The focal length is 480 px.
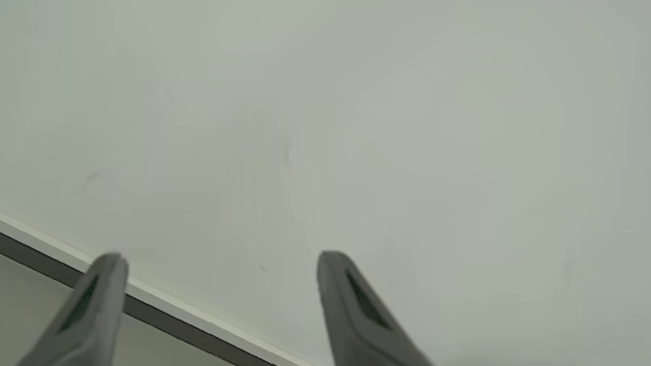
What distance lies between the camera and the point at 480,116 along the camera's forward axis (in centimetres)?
63.1

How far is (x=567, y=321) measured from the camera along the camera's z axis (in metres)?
0.79

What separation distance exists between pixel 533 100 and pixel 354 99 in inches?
8.10

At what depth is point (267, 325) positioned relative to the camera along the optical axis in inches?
29.59

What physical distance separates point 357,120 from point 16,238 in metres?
0.52

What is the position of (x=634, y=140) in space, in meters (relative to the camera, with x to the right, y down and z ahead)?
(0.363, -0.048, 0.664)

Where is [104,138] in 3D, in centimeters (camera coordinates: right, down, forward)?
(-28.8, -6.1, 58.6)

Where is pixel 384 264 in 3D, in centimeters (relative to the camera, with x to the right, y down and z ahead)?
(8.2, 11.9, 71.4)

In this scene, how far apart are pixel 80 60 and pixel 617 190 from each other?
69.5 cm

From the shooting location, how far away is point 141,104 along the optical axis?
57.2 centimetres

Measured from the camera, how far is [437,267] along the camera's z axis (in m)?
0.72

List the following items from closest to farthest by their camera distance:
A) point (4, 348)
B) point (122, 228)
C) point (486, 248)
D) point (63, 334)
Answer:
point (63, 334) → point (4, 348) → point (122, 228) → point (486, 248)

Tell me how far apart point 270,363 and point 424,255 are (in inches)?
12.21

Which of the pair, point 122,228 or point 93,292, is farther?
point 122,228

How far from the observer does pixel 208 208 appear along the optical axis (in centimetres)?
64.6

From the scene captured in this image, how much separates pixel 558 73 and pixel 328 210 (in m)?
0.30

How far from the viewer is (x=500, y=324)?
0.78 m

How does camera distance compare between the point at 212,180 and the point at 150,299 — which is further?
the point at 150,299

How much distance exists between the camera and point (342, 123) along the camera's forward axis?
615 millimetres

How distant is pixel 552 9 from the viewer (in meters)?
0.58

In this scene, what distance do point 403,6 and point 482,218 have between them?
0.30 m

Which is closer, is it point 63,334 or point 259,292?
point 63,334

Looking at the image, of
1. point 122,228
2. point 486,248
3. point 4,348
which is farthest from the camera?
point 486,248
